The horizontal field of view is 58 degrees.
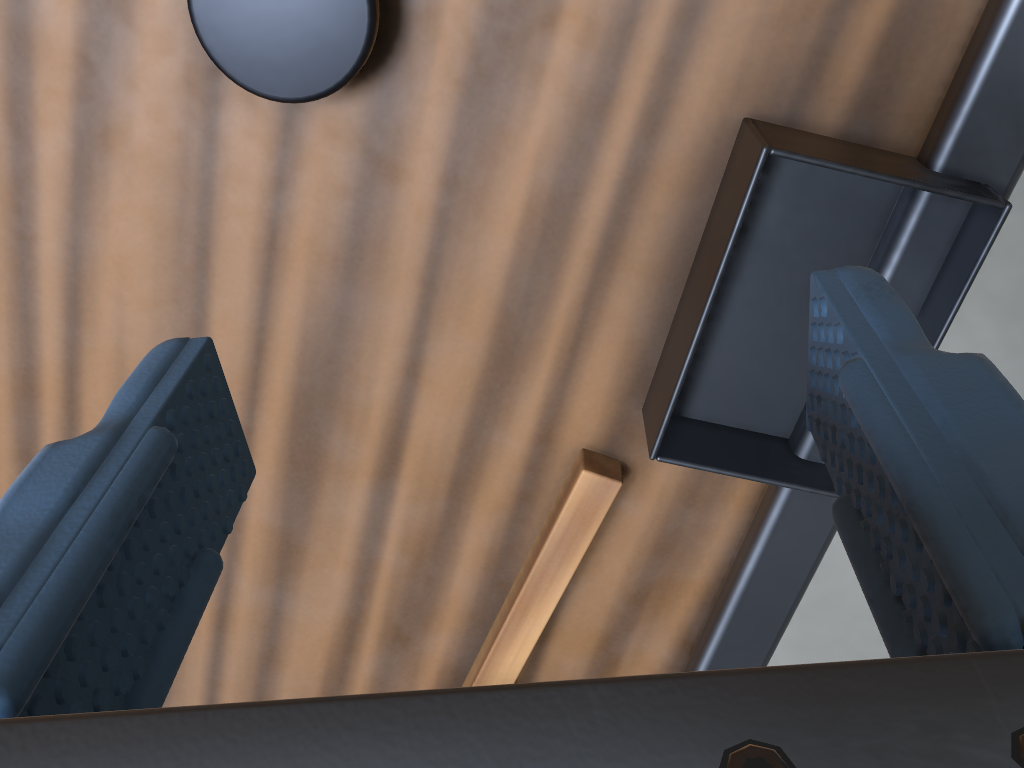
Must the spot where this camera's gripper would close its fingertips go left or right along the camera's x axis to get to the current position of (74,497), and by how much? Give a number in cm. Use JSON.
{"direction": "left", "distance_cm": 5.4}

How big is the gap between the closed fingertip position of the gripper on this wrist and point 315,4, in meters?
0.344

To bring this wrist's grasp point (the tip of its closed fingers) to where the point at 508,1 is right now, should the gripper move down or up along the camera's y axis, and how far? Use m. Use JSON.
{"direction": "up", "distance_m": 0.190}

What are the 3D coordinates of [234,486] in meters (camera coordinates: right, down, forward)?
(-0.046, 0.017, 0.154)

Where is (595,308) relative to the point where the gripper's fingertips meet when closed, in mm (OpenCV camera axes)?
(49, -44, 393)

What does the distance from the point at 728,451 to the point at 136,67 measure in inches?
15.44

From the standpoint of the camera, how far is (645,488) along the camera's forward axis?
2.009ft

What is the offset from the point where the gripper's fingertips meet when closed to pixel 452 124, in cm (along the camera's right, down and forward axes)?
(-3.2, -13.8, 34.1)

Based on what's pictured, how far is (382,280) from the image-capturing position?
0.543 meters

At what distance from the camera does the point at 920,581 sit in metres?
0.102

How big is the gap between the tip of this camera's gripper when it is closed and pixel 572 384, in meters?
0.422

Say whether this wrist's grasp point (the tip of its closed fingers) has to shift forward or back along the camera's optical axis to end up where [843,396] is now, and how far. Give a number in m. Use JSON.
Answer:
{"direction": "back", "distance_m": 0.027}

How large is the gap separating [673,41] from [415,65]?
0.435 ft

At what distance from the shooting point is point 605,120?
491 mm

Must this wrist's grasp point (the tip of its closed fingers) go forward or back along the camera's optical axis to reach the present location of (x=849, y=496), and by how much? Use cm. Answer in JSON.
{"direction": "back", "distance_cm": 2.4}

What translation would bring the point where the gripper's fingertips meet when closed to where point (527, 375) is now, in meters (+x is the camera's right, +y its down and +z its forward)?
(0.009, -0.004, 0.418)

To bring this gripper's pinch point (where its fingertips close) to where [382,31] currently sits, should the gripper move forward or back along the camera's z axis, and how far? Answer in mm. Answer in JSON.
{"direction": "forward", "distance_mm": 319}

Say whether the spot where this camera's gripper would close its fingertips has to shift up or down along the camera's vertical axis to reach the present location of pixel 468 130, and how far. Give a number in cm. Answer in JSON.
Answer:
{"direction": "up", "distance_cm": 13.5}

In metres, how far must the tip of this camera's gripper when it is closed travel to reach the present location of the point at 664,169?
0.377

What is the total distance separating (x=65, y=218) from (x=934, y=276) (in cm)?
48.7
